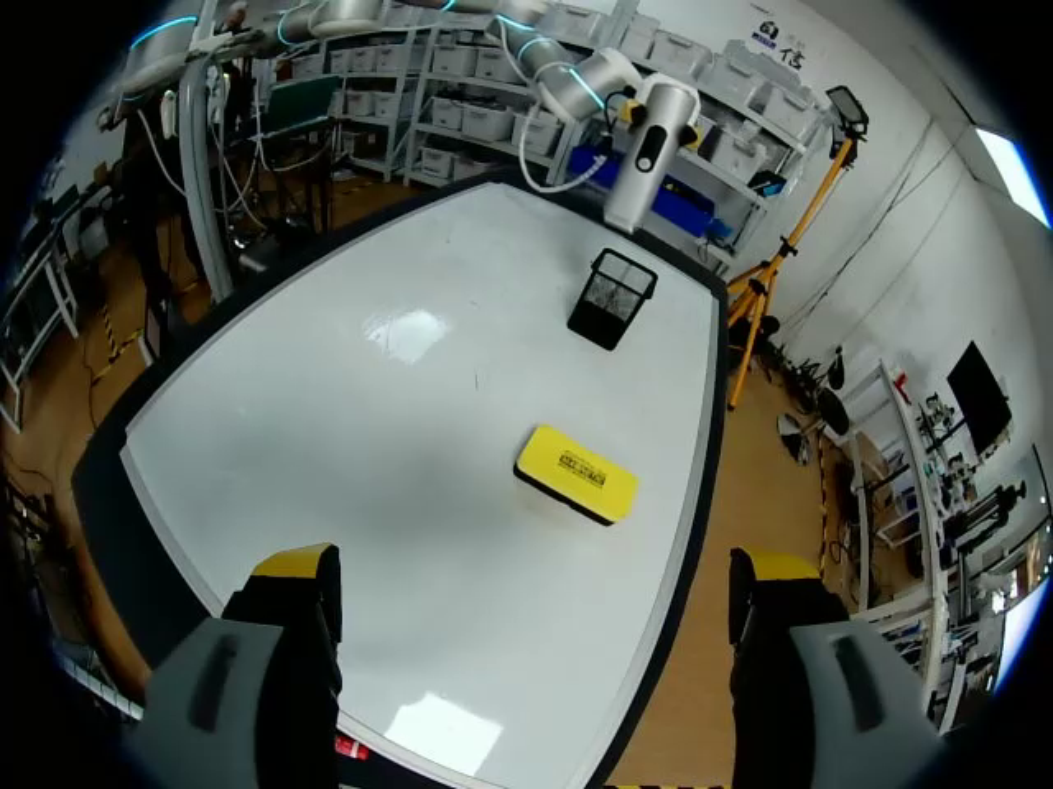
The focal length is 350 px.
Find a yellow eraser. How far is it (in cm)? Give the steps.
Location: (568, 472)
Opposite edges: (524, 446), (631, 508)
Size in the image = √((631 - 524)² + (508 - 446)²) = 124 px
Real size ≈ 11.2 cm
Distance = focal length × real size / size in the image = 350 × 11.2 / 124 = 31.6 cm
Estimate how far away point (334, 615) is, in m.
0.066
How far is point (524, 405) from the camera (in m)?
0.358
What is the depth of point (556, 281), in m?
0.506
